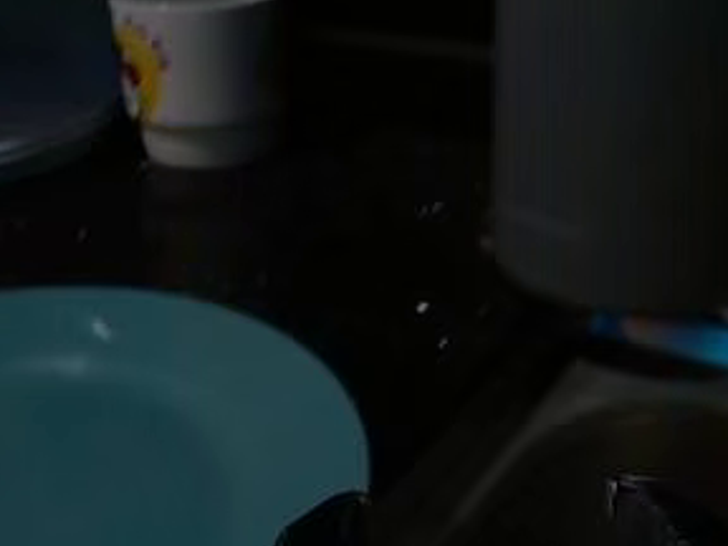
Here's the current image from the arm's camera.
> Compute the depth of the point at 77,382 in camera coordinates.
(A) 32.0 cm (B) 47.9 cm
(A)
> Compute the depth of the point at 420,160 in camera coordinates.
(A) 15.5 cm (B) 28.4 cm (C) 52.0 cm
(C)
> Compute the depth of the point at 286,537 in camera coordinates.
(A) 16.2 cm (B) 9.3 cm
(B)
> Compute the depth of the point at 259,84 in camera coordinates.
(A) 25.2 cm (B) 103.1 cm (C) 50.9 cm
(C)
> Compute the depth of the point at 436,486 in camera coordinates.
(A) 169.7 cm (B) 31.2 cm (C) 96.5 cm (D) 54.9 cm
(B)
> Compute the depth of the point at 521,107 in camera coordinates.
(A) 21.0 cm (B) 111.3 cm (C) 63.8 cm (D) 36.6 cm
(D)
> I want to know how far the point at 716,382 is from the camera.
(A) 37.4 cm (B) 21.2 cm (C) 65.9 cm
(A)
